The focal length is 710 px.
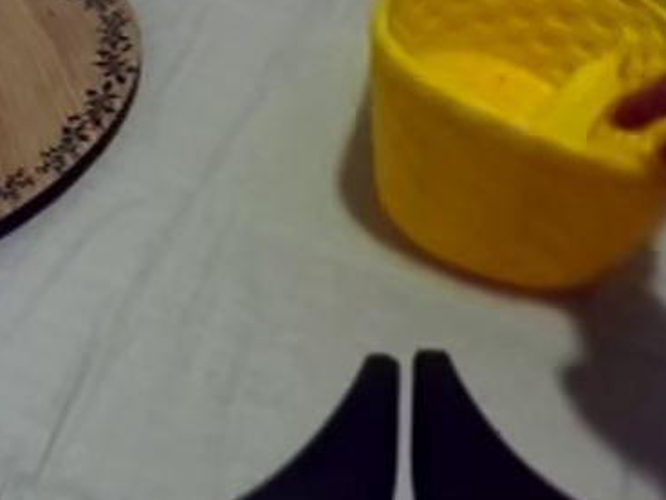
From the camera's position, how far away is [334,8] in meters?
0.489

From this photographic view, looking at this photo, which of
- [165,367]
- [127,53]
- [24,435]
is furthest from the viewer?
[127,53]

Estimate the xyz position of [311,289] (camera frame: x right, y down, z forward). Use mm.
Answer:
(-10, 18, 324)

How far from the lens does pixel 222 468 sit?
261mm

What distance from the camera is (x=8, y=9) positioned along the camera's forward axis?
1.365ft

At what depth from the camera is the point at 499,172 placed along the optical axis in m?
0.280

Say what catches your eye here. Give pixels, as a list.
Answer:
- banana (582, 98)

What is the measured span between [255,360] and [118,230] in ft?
0.310

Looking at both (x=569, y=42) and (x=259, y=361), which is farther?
(x=569, y=42)

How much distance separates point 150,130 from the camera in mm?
373

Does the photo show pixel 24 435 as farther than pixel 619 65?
No

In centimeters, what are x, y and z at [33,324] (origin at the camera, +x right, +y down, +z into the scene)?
(-13.1, 3.2, 28.5)

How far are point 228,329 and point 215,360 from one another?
17 millimetres

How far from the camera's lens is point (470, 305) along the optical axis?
1.093 ft

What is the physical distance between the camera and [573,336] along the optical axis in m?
0.332

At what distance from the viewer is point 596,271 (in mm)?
327

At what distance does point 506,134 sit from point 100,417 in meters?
0.196
